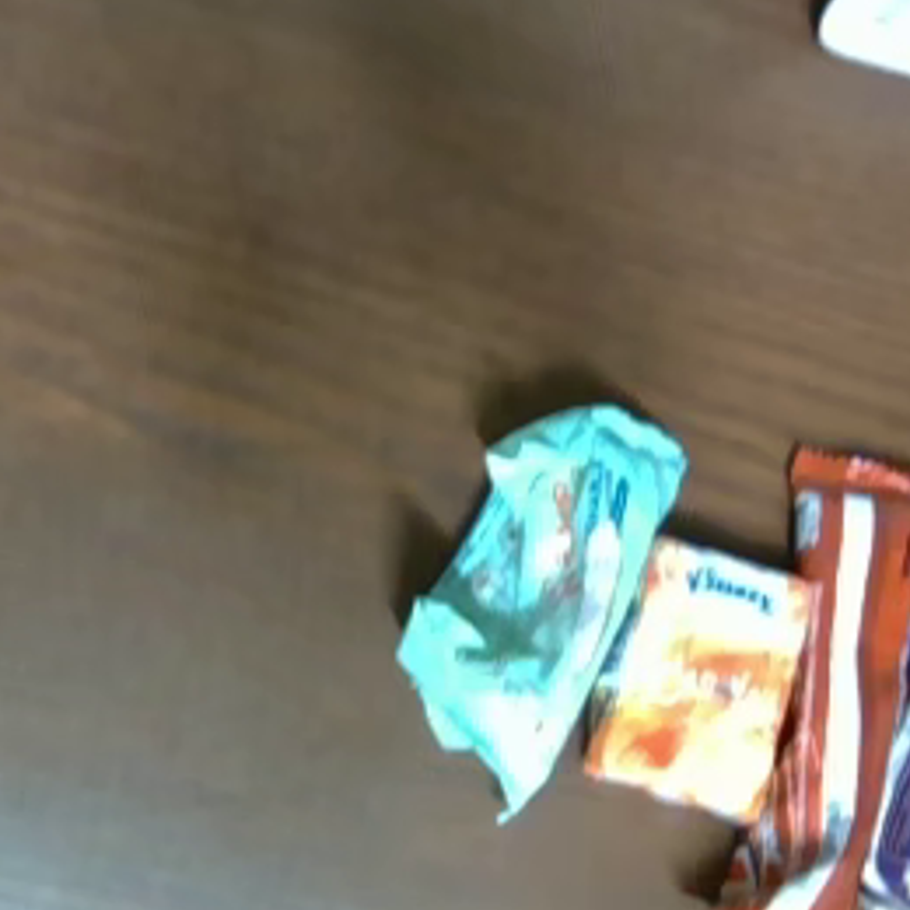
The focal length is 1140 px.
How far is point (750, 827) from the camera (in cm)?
34.1
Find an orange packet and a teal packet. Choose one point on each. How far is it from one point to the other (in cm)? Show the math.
Orange packet: at (869, 505), depth ≈ 35.7 cm
Teal packet: at (512, 628), depth ≈ 31.6 cm
Difference across the image ≈ 12.3 cm
Depth difference = 35.7 − 31.6 = 4.1 cm
Straight-line distance = √(difference across the image² + depth difference²) = √(12.3² + 4.1²) = 13.0 cm
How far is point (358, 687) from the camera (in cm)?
34.4
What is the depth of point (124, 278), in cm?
34.6
